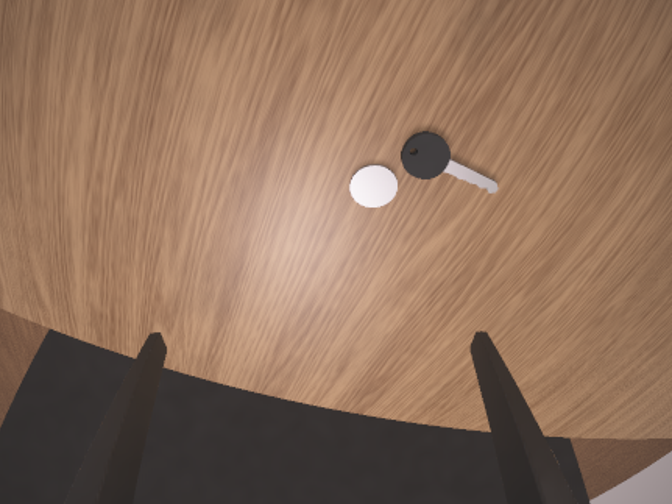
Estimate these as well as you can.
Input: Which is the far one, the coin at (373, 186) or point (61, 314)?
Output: point (61, 314)
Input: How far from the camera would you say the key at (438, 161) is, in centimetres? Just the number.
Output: 18.6
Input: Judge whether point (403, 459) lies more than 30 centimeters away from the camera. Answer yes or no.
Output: yes
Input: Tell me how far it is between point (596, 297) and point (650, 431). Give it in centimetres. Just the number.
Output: 44.3
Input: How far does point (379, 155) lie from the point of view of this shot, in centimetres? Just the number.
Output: 18.8
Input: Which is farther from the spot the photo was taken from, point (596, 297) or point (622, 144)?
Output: point (596, 297)
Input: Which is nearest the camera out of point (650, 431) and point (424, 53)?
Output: point (424, 53)
